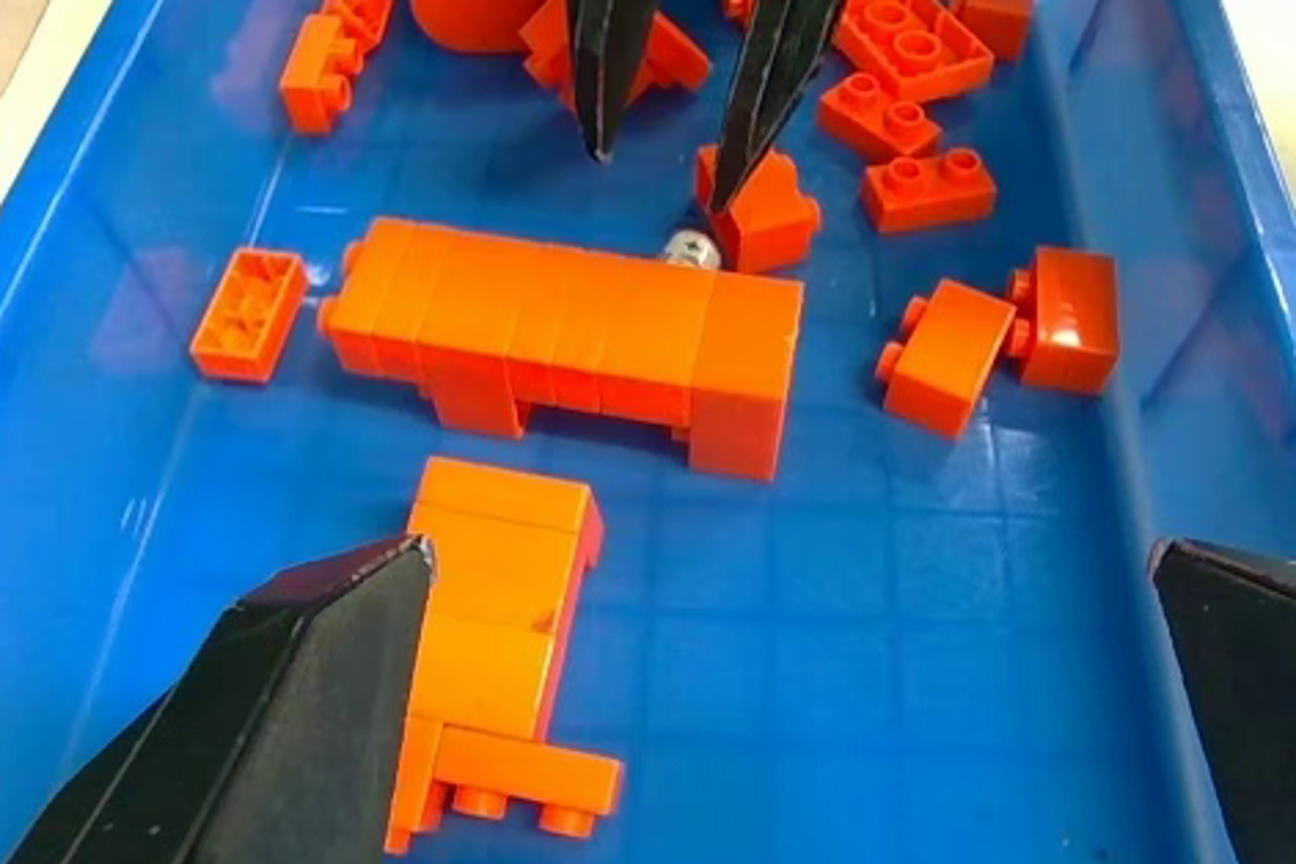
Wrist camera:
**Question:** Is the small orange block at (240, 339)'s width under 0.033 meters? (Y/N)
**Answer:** Y

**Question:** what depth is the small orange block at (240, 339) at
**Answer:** about 9.1 inches

